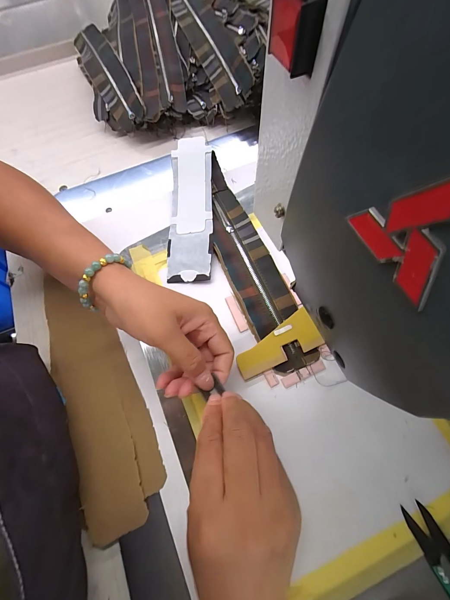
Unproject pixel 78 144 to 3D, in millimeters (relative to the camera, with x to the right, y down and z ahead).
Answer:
(-239, -254, 421)

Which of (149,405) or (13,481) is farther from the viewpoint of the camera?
(149,405)

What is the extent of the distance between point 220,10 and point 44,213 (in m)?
0.430

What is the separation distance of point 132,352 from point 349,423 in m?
0.229

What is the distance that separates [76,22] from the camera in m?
0.700

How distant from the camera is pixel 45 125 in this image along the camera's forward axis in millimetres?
455

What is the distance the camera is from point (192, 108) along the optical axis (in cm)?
41.6

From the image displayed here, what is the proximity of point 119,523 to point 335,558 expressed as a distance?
179 millimetres

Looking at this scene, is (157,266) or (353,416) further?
(157,266)

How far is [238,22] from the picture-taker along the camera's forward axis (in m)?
0.393

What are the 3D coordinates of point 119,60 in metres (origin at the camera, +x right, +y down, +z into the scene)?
(-0.166, -0.376, 0.404)

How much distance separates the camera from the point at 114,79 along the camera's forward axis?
1.309ft

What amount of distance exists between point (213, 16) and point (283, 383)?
557mm

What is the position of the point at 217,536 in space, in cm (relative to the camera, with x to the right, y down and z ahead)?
(-0.4, 12.5, 13.6)

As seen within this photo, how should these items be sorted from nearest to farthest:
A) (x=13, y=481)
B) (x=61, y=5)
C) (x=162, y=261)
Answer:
(x=13, y=481) < (x=162, y=261) < (x=61, y=5)

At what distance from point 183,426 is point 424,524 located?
0.707 ft

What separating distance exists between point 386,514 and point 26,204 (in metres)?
0.425

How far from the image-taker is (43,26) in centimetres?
70.8

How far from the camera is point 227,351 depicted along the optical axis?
0.233m

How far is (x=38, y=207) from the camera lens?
0.820 feet

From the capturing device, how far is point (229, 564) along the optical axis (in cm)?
13.6

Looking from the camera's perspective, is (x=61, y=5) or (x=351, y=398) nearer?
(x=351, y=398)

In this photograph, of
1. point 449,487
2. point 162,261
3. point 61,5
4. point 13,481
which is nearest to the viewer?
point 13,481
